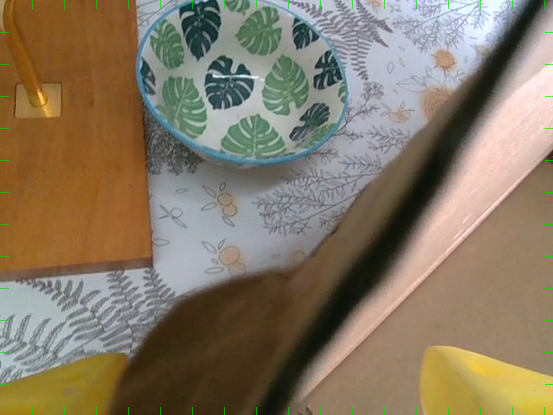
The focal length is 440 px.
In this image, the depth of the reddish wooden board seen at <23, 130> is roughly 25 centimetres.
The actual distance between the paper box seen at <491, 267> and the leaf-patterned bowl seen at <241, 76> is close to 22 centimetres.
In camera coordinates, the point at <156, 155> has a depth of 28 centimetres.
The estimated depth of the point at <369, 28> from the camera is 37 centimetres.
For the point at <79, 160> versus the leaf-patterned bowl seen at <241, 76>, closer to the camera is the point at <79, 160>.
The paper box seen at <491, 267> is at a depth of 30 centimetres.
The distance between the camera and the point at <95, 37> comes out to 29 centimetres.
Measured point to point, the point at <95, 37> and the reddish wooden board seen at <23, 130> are 8 centimetres apart.
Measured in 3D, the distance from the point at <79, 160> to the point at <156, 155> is 5 centimetres.
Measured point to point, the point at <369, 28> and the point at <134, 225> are 26 centimetres apart.
